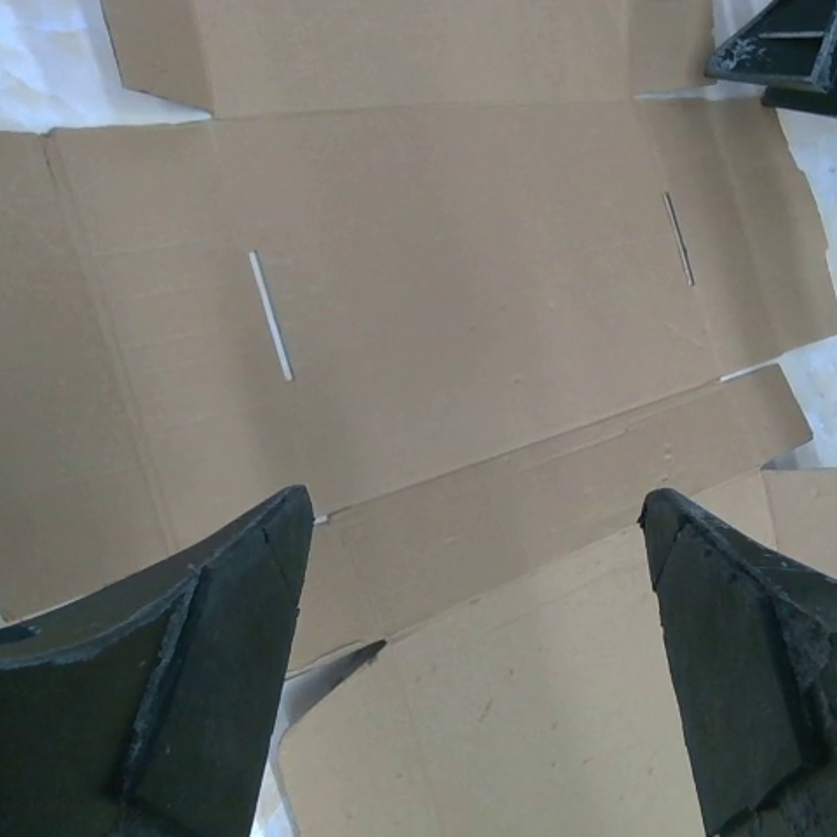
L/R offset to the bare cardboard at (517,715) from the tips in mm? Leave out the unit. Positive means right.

16

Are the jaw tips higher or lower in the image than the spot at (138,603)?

higher

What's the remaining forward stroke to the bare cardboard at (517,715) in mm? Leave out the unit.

21

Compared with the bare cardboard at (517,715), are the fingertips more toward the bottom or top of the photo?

top

